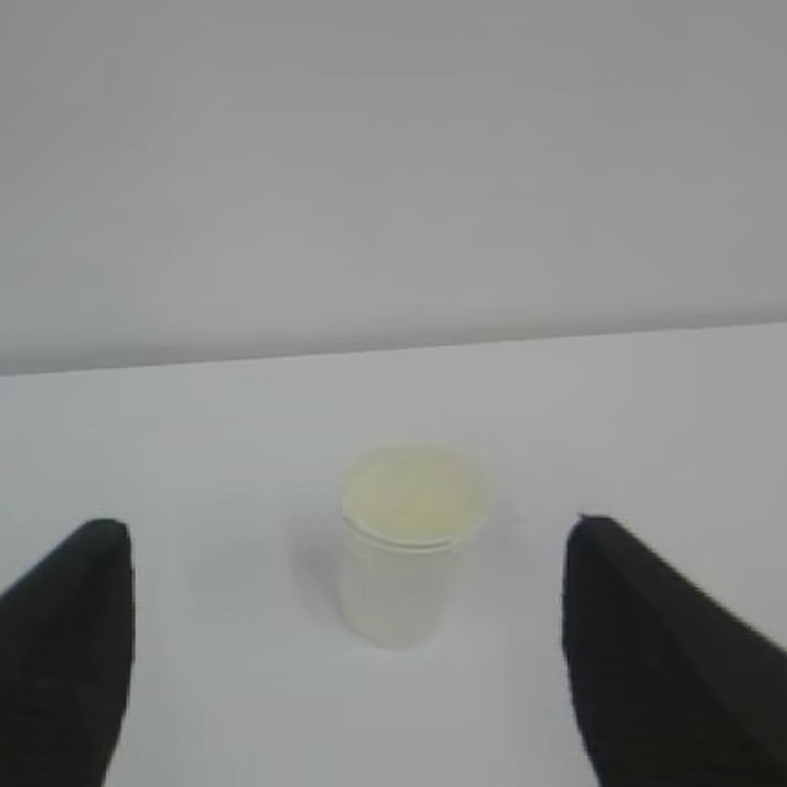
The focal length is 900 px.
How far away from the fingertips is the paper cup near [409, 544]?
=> 283 mm
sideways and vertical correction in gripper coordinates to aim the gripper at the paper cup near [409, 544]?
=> 29 mm right / 150 mm down
